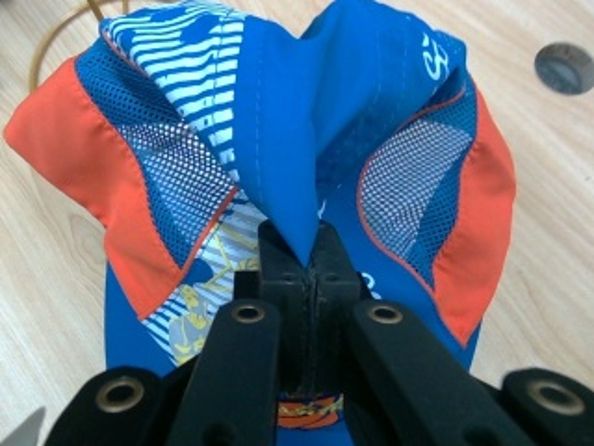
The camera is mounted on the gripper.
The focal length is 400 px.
Q1. Pixel <277, 292> is how far from the camera? In mm, please.
A1. 81

Q2. Pixel <229, 406> is how far from the camera? In mm, please.
A2. 50

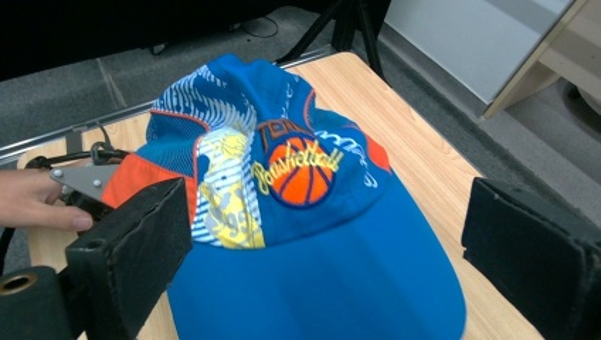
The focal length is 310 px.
Q3. Pixel <258, 78> is how far from the camera? In mm, please.
A3. 174

Q4. Pixel <245, 278> is how far from the camera? In mm, please.
A4. 143

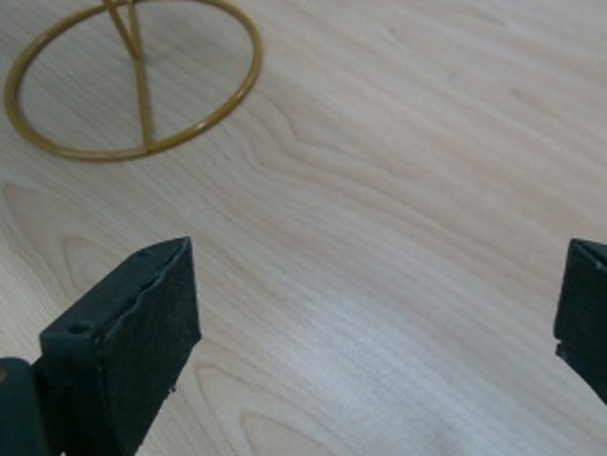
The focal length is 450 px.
Q5. Pixel <307, 141> is how far from the camera? In mm, please.
A5. 246

Q6. Pixel <405, 162> is how far from the camera? In mm, please.
A6. 232

